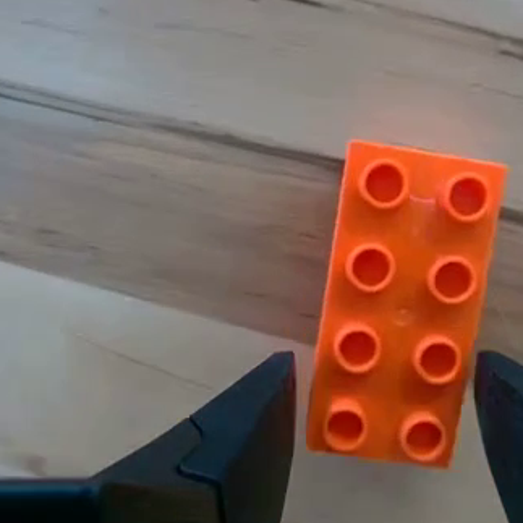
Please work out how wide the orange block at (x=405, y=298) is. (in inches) 1.2 inches
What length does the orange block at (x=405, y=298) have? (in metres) 0.061 metres
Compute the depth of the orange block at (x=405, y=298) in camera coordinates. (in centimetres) 10.2 centimetres
